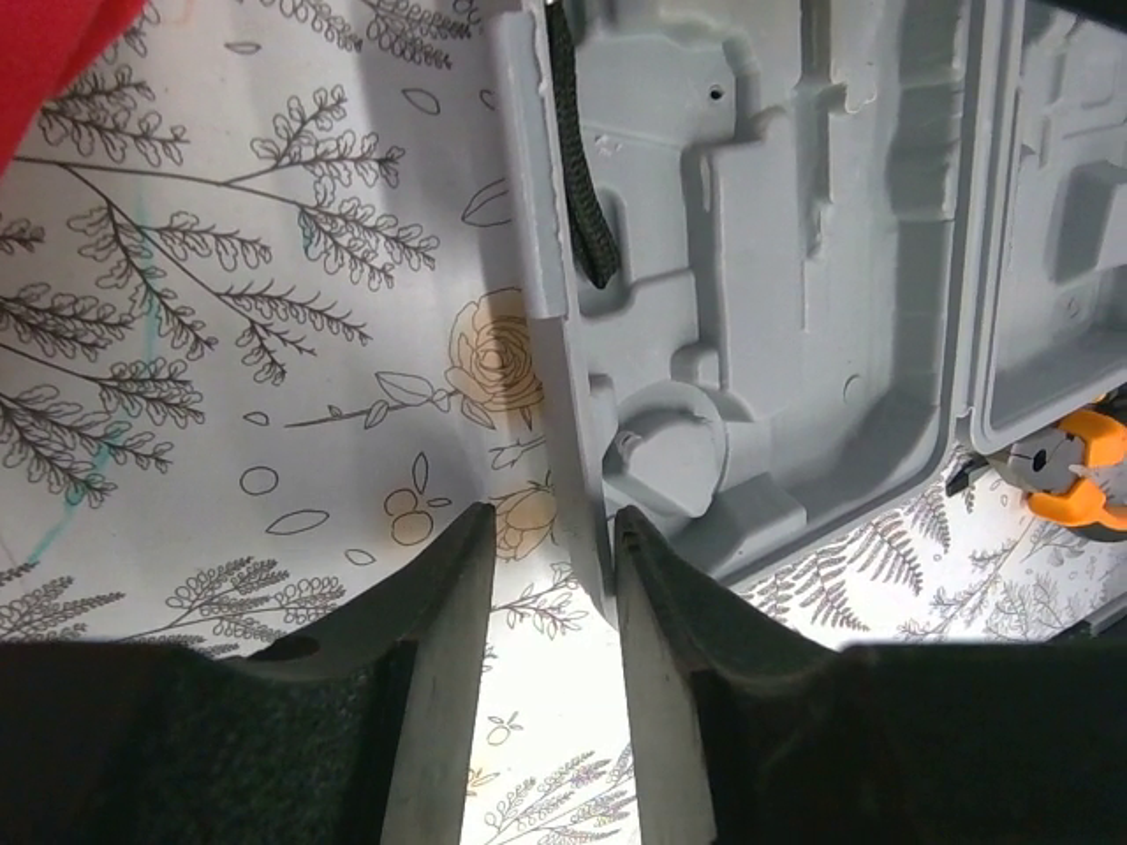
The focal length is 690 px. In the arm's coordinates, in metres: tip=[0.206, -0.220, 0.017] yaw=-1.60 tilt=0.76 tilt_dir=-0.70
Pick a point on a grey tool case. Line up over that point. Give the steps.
Grey tool case: at (863, 198)
Going straight down, the gripper lands at: (549, 517)
Gap right in the picture ~ 0.095 m
Gap up in the picture ~ 0.068 m
Picture right, in the arm's axes = (cos(yaw), sin(yaw)) = (cos(-1.60), sin(-1.60)) = (-0.029, -1.000)
Picture up, in the arm's axes = (-sin(yaw), cos(yaw)) = (1.000, -0.029)
Move = gap right * picture right + gap up * picture up = 0.095 * (-0.029, -1.000) + 0.068 * (1.000, -0.029) = (0.065, -0.097) m
Target = tip + move = (0.206, -0.220) + (0.065, -0.097) = (0.271, -0.317) m
Length of the move = sqrt(0.065**2 + (-0.097)**2) = 0.117 m
Already lined up (within 0.02 m)? 0.117 >= 0.02, so no
